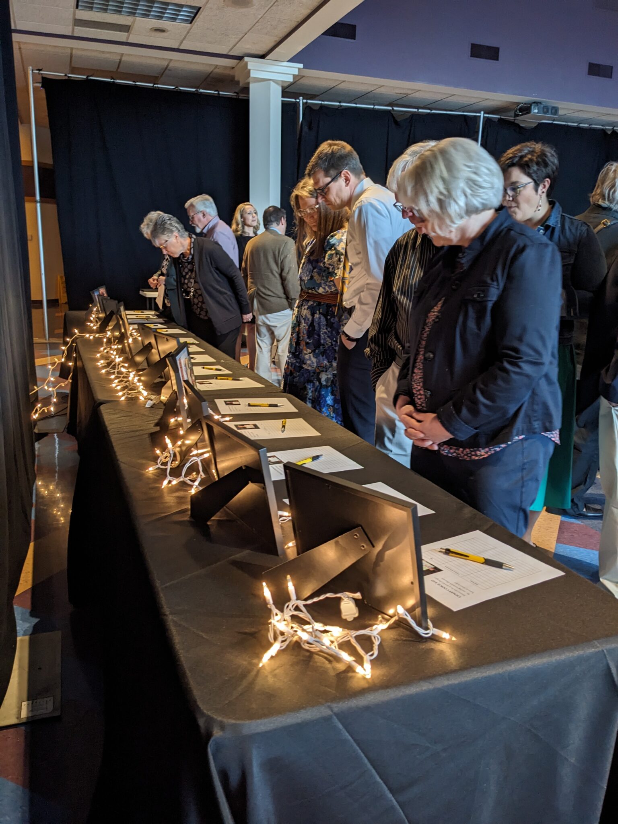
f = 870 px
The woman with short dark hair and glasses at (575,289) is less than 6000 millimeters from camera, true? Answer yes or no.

Yes.

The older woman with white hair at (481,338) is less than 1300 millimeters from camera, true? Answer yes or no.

No.

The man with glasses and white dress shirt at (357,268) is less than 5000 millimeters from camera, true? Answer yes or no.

Yes.

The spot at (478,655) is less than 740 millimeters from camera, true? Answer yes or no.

No.

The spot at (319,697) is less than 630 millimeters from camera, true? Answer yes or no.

No.

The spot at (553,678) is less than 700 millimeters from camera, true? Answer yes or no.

No.

